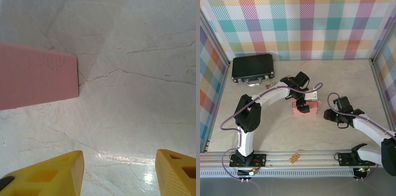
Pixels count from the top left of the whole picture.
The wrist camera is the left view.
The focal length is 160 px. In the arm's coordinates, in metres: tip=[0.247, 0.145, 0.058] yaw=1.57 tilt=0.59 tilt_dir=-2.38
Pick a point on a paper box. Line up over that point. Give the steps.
Paper box: at (28, 75)
Spot straight below the gripper: (142, 137)
Gap right in the picture ≈ -0.064 m
Gap up in the picture ≈ 0.051 m
Picture right, in the arm's axes = (cos(yaw), sin(yaw)) = (cos(1.57), sin(1.57)) = (0.001, 1.000)
Picture up, in the arm's axes = (-sin(yaw), cos(yaw)) = (-1.000, 0.001)
Move = gap right * picture right + gap up * picture up = -0.064 * (0.001, 1.000) + 0.051 * (-1.000, 0.001) = (-0.051, -0.064) m
New position = tip + move = (0.247, 0.145) + (-0.051, -0.064) = (0.196, 0.081) m
Length of the move = sqrt((-0.051)^2 + (-0.064)^2) = 0.082 m
Lined up before moving (within 0.02 m)? 0.082 >= 0.02, so no
